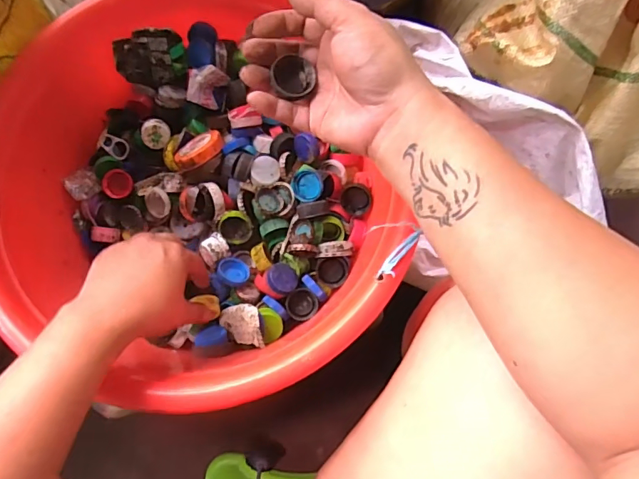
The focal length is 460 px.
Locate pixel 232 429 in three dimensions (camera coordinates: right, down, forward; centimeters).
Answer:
(-13.7, 29.6, 71.0)

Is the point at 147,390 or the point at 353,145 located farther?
the point at 147,390

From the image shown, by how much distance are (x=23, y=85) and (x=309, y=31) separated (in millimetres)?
274

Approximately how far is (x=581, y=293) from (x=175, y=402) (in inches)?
10.35

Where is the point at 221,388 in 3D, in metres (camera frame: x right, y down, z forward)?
(-0.071, 0.108, 0.328)

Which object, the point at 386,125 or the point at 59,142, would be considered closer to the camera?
the point at 386,125

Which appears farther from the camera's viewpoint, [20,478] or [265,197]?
[265,197]

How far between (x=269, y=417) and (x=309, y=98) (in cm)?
54.8

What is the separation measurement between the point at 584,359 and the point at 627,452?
0.160 feet

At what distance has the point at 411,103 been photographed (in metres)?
0.262

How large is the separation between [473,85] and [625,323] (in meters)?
0.332

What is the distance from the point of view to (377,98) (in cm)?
26.7

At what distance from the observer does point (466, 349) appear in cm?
32.5

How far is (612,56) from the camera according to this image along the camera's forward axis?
20.38 inches

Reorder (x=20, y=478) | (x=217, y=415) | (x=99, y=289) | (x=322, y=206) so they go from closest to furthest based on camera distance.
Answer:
(x=20, y=478) < (x=99, y=289) < (x=322, y=206) < (x=217, y=415)

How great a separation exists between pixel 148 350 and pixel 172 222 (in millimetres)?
137

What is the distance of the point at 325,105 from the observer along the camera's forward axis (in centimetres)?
31.3

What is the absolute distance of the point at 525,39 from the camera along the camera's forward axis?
0.493 m

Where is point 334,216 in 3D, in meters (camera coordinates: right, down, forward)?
(0.013, -0.022, 0.444)

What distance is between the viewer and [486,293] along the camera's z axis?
25.4 centimetres

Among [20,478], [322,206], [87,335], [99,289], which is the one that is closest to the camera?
[20,478]

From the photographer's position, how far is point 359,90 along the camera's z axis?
0.269 m

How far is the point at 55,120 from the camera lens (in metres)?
0.439
